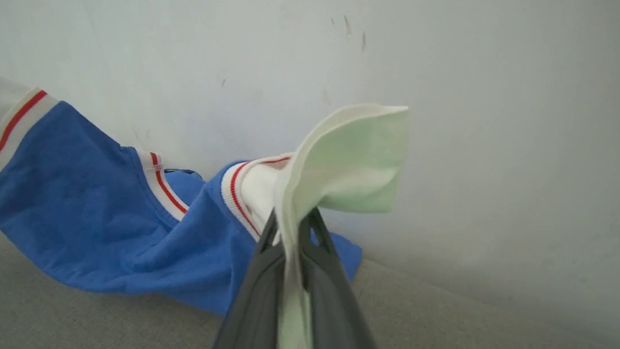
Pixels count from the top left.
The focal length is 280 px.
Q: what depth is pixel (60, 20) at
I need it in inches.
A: approximately 17.0 in
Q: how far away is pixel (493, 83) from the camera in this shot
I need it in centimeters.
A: approximately 23.6 cm
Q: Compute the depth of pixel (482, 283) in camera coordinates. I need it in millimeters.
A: approximately 354 mm
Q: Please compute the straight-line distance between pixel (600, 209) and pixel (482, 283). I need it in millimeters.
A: approximately 152 mm
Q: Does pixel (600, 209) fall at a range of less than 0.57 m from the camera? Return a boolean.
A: true
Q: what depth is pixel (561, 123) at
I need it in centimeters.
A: approximately 23.1 cm
